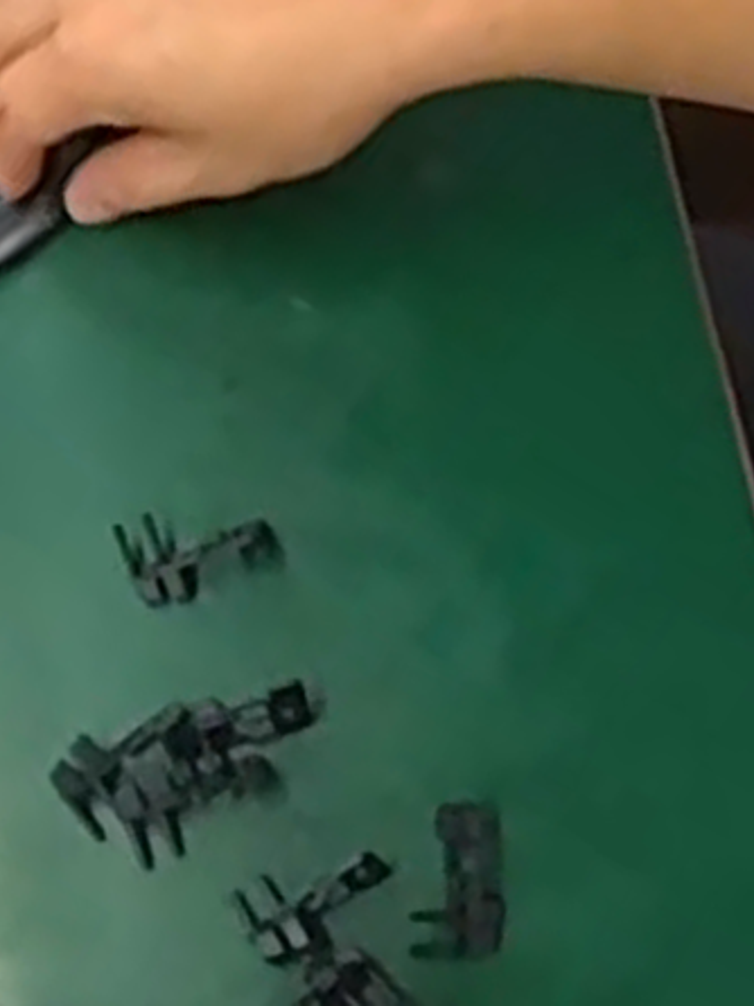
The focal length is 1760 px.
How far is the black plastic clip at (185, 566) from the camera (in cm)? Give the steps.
Edge pixels: (128, 575), (273, 527)
Physical span: about 4.6 cm
Span in pixels = sqrt((273 - 128)^2 + (575 - 527)^2) = 153 px
Distance = focal length * physical span / span in pixels = 1760 * 4.6 / 153 = 52.9 cm
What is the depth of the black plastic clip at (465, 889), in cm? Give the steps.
Edge pixels: (460, 800), (459, 959)
Physical span: about 4.5 cm
Span in pixels = sqrt((460 - 459)^2 + (959 - 800)^2) = 159 px
Distance = focal length * physical span / span in pixels = 1760 * 4.5 / 159 = 49.8 cm
